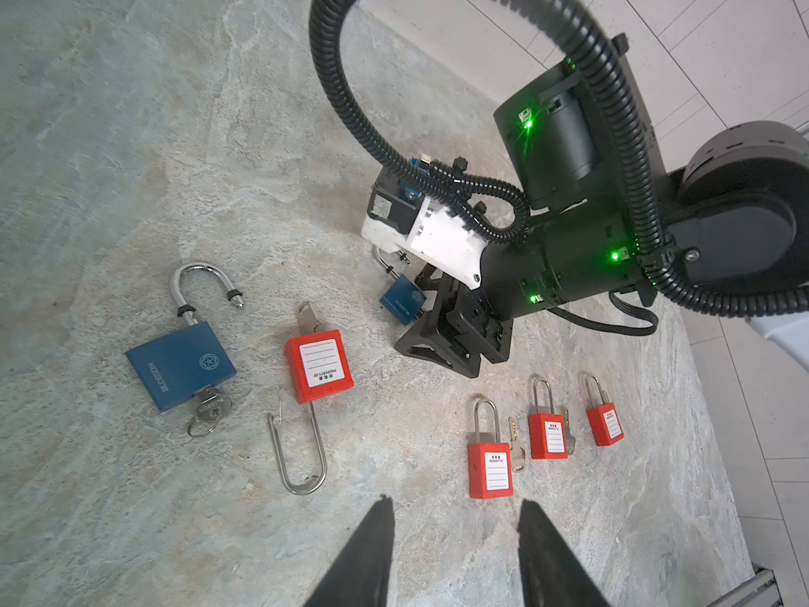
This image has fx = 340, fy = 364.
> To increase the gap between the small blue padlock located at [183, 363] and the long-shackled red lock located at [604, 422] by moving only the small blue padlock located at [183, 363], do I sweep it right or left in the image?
left
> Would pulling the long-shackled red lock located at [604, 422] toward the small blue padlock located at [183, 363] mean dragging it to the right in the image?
no
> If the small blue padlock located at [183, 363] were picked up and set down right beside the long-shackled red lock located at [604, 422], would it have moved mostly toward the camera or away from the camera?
away from the camera
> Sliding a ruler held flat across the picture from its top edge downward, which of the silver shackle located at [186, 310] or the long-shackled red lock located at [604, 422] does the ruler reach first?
the silver shackle
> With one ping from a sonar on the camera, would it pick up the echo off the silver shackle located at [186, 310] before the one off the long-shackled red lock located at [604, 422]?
yes
